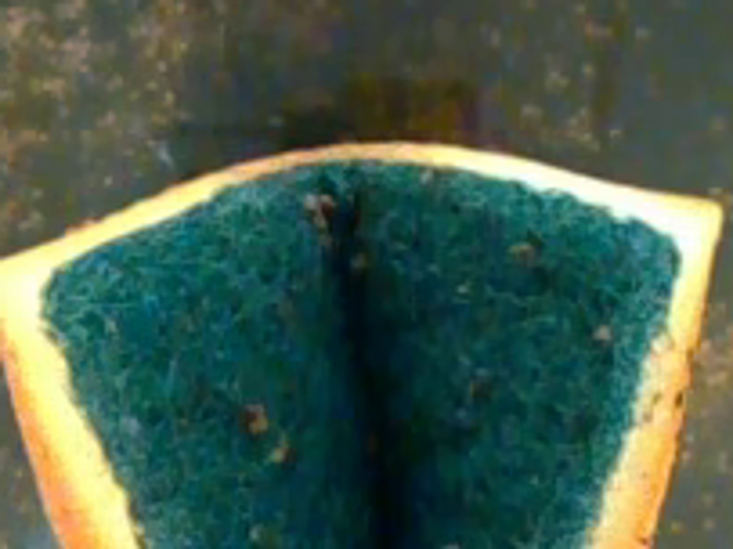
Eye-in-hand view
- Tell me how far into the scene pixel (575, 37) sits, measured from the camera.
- 17.5 cm
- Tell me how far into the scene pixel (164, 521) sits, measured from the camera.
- 8.2 cm
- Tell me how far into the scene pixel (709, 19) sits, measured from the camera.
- 17.5 cm
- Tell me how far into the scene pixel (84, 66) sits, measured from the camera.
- 17.6 cm
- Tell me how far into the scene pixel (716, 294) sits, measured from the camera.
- 17.9 cm
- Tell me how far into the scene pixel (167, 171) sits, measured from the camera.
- 17.7 cm
